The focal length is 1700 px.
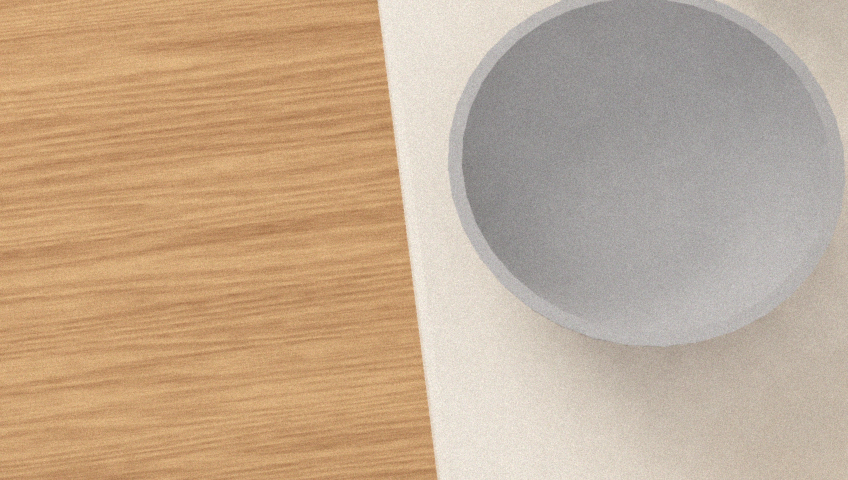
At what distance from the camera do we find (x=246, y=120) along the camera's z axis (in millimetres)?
1074

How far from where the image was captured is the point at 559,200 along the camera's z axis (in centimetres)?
37.6

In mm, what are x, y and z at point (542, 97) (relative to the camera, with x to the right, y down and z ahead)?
(27, -32, 380)

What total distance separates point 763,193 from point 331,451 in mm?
647

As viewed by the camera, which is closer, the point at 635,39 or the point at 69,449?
the point at 635,39

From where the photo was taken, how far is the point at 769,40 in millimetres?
366

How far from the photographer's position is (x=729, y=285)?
1.191 ft

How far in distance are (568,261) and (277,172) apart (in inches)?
27.64

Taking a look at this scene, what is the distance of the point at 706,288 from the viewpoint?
0.366 metres

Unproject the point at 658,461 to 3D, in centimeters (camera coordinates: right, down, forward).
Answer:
(4.9, 4.7, 35.8)

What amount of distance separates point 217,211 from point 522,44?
2.291ft

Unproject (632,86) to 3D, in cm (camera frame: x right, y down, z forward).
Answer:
(4.7, -3.5, 38.4)

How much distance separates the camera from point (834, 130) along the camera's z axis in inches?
14.09

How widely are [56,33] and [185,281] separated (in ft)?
0.644

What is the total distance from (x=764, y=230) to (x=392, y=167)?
700 mm

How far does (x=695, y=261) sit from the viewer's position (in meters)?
0.370

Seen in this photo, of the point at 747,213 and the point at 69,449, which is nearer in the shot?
the point at 747,213

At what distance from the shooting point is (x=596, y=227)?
374 millimetres

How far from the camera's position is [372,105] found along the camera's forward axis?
1.077 metres

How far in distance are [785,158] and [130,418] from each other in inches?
27.20
